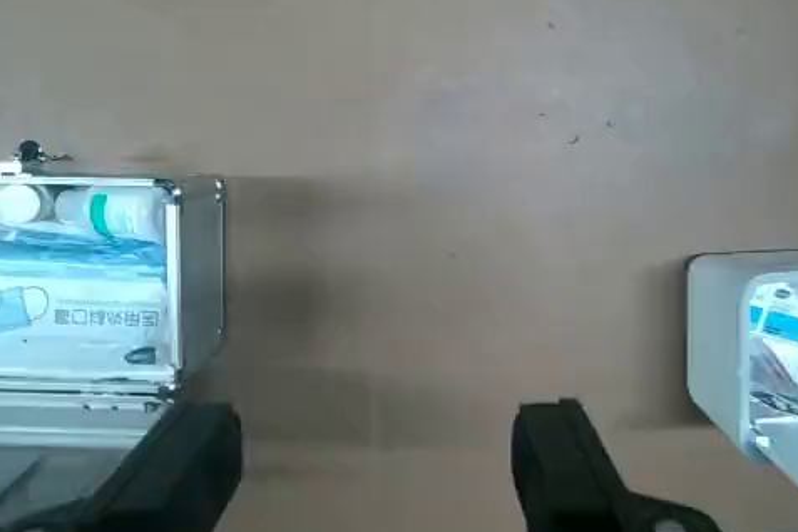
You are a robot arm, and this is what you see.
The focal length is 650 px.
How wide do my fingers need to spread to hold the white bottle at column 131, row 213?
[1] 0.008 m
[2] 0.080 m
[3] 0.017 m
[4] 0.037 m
4
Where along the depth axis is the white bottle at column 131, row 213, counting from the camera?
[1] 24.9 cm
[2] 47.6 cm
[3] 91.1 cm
2
